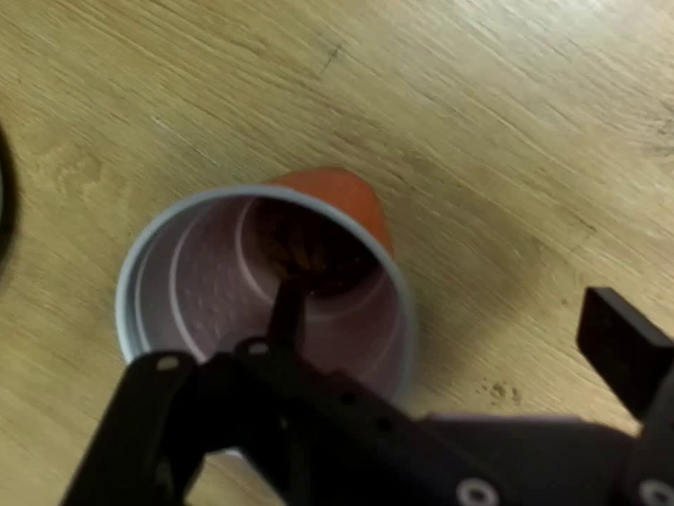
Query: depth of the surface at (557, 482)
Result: 3.2 inches.
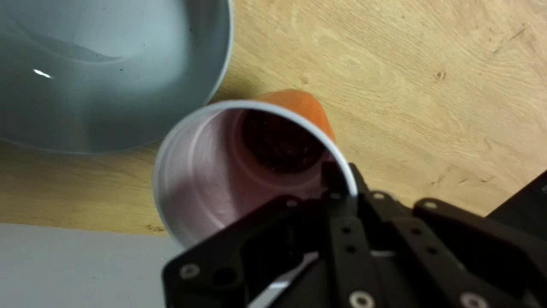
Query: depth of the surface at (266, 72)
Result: 11.6 inches.
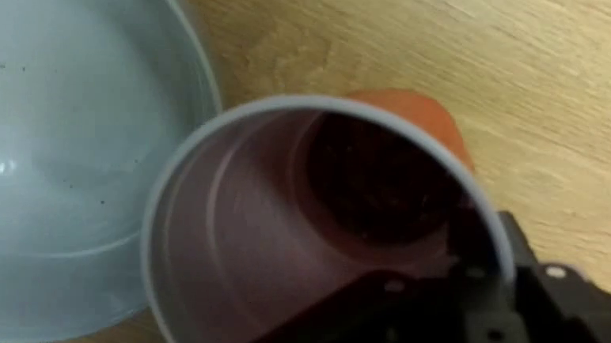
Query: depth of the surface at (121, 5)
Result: 9.9 inches.
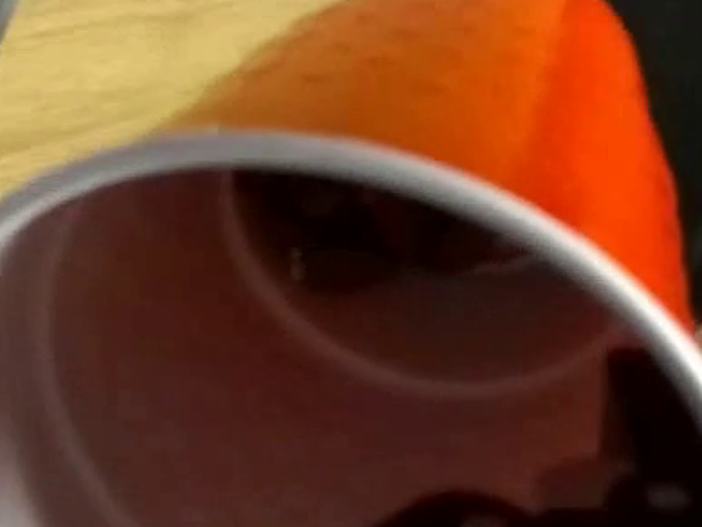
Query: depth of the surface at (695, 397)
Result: 4.8 inches.
